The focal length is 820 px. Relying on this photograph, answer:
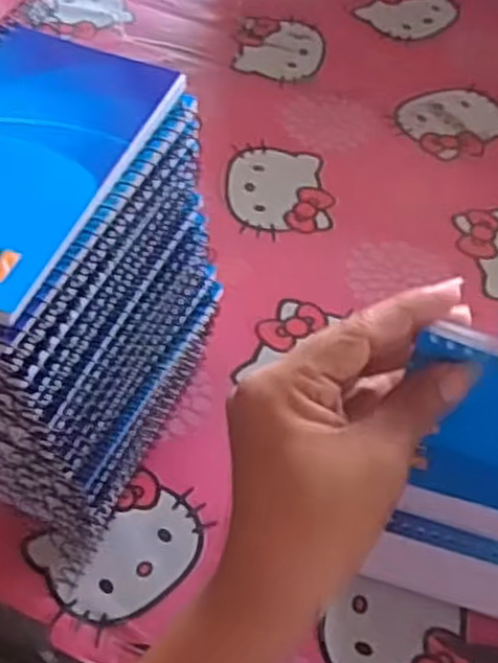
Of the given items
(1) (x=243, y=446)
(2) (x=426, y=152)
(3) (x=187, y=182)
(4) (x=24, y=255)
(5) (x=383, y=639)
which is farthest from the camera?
(2) (x=426, y=152)

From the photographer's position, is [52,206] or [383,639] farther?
[383,639]

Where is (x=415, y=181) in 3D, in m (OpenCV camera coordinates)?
(0.116, -0.105, 0.576)

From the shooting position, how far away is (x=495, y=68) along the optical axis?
654mm

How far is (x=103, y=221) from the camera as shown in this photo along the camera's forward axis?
0.922 feet

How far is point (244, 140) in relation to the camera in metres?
0.59

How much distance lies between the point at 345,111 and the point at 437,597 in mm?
362

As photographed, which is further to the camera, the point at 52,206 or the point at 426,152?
the point at 426,152

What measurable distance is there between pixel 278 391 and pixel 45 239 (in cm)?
9.5

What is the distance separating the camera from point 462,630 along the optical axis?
15.77 inches

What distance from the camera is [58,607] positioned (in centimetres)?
39.3

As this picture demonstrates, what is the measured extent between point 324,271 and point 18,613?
27.4 cm

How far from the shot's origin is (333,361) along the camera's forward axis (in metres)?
0.29

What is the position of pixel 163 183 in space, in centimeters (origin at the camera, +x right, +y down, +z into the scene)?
(-3.4, -5.9, 31.9)

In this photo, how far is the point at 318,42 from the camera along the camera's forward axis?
0.66 metres

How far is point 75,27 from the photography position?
655 millimetres

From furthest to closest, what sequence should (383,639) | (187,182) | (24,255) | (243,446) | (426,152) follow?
(426,152)
(383,639)
(187,182)
(243,446)
(24,255)

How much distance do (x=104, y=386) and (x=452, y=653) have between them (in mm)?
209

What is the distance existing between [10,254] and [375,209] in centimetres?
34.5

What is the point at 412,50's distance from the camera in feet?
2.17

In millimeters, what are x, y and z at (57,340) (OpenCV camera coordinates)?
(-67, 3, 281)

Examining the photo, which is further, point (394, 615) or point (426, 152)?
point (426, 152)

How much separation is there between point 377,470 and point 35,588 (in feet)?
0.67
